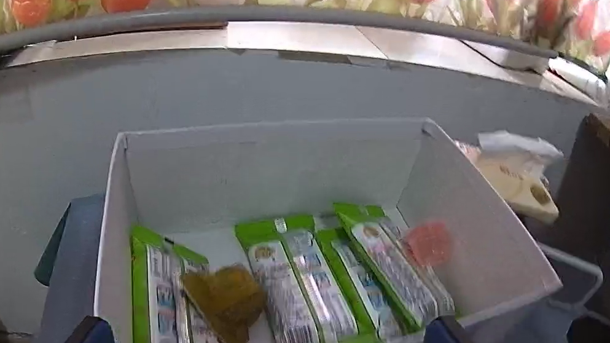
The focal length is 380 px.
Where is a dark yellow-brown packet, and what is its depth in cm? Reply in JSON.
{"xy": [226, 297], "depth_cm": 27.2}
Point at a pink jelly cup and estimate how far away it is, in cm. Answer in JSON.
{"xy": [429, 243], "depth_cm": 31.9}
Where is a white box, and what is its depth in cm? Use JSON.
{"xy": [488, 227], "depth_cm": 27.6}
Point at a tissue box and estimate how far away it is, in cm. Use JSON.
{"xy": [517, 177], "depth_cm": 35.4}
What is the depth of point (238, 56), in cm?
40.8
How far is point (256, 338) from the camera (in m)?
0.288
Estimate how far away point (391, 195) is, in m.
0.395
